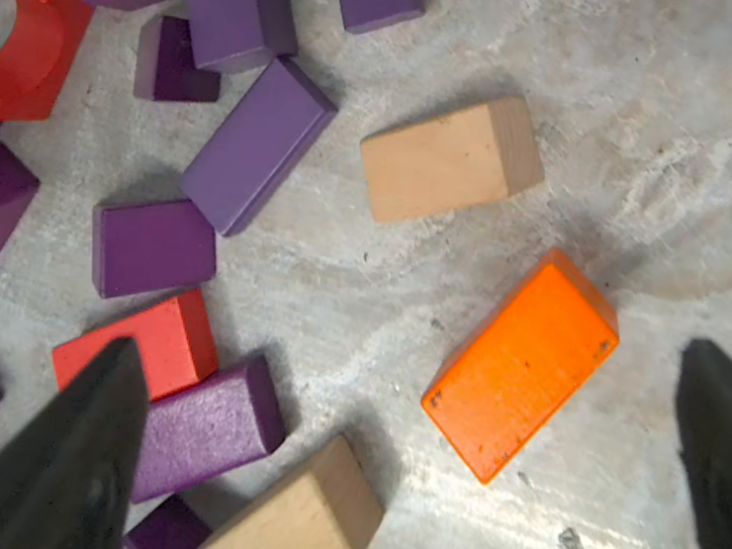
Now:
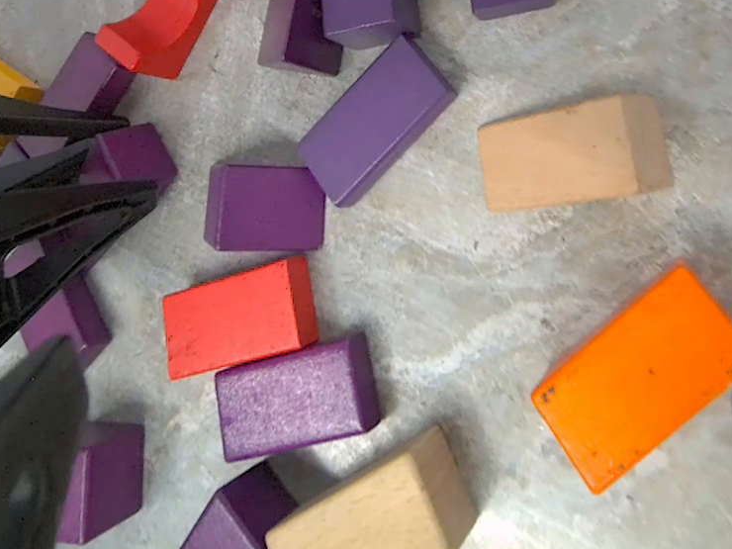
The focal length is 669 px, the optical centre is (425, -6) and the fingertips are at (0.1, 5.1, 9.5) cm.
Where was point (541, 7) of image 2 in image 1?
[412, 17]
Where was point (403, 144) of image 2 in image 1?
[287, 166]
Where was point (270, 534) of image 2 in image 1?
out of view
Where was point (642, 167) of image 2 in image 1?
[511, 170]
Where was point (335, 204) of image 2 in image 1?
[223, 233]
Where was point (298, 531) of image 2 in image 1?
out of view
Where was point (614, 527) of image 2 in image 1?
[508, 504]
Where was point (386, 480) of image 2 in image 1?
[289, 501]
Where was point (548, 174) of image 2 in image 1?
[427, 184]
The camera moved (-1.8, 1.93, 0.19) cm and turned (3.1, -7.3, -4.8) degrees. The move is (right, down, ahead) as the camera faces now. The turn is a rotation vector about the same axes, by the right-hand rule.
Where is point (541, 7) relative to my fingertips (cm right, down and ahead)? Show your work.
Match in image 1: (412, 17)
Lens distortion: small
Without the rotation = (412, 17) rotated by (-3.1, 7.3, 4.8) degrees = (494, 56)
Parallax in y = 56 - 7 = 49 px
Pixels from centre = 56 - (-6) = 62 px
Depth = (focal length * move down - pixels from centre * move ahead) / parallax = (669 * 1.93 - 62 * 0.19) / 49 = (1291.17 - 11.78) / 49 = 1279.39 / 49 = 26.1 cm
Right of the camera = (x - centre x) * depth / focal length = (541 - 425) * 26.1 / 669 = 4.5 cm
Down from the camera = (y - centre y) * depth / focal length = (7 - (-6)) * 26.1 / 669 = 0.5 cm
From the fingertips = (right, down, depth) - fingertips = (4.5, 0.5, 26.1) - (0.1, 5.1, 9.5) = (4.4, -4.6, 16.6) cm
If I closed now, would that point be between the fingertips? no
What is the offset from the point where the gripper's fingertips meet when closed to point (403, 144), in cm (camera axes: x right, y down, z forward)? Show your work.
Match in image 1: (287, 166)
Lens distortion: small
Without the rotation = (287, 166) rotated by (-3.1, 7.3, 4.8) degrees = (357, 193)
Parallax in y = 193 - 144 = 49 px
Pixels from centre = 193 - (-6) = 199 px
Depth = (focal length * move down - pixels from centre * move ahead) / parallax = (669 * 1.93 - 199 * 0.19) / 49 = (1291.17 - 37.81) / 49 = 1253.36 / 49 = 25.6 cm
Right of the camera ≈ -0.8 cm
Down from the camera ≈ 5.3 cm
From the fingertips = (right, down, depth) - fingertips = (-0.8, 5.3, 25.6) - (0.1, 5.1, 9.5) = (-0.9, 0.2, 16.1) cm
If I closed now, would that point be between the fingertips? no
